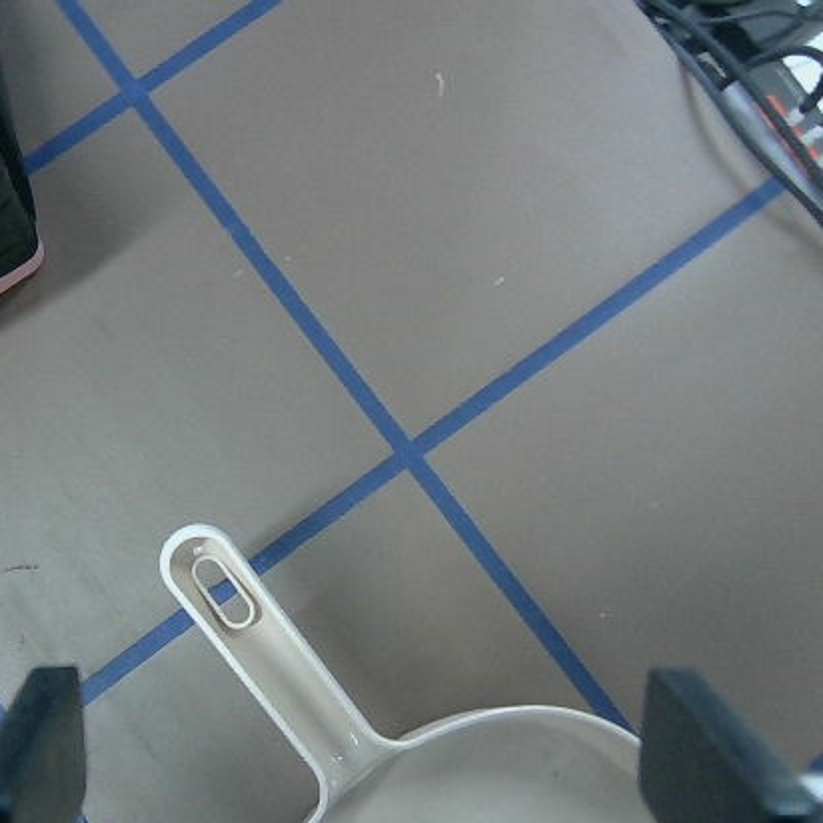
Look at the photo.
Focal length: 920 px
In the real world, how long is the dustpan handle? Approx. 0.145 m
